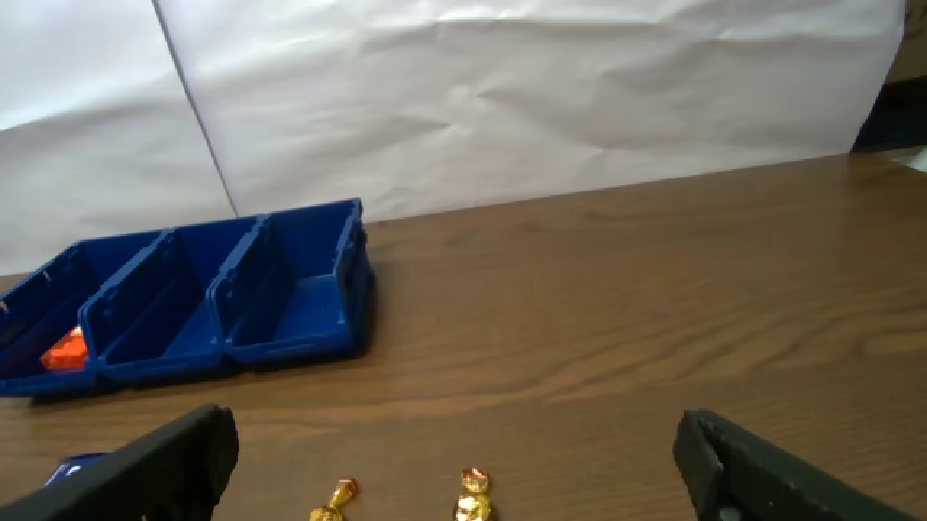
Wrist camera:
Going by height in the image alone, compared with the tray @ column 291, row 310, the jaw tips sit lower.
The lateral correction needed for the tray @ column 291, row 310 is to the left.
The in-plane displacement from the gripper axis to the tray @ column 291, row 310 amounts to 6.6 in to the left and 7.1 in down.
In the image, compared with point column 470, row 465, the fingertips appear higher.
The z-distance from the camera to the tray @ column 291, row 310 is 17.9 in.
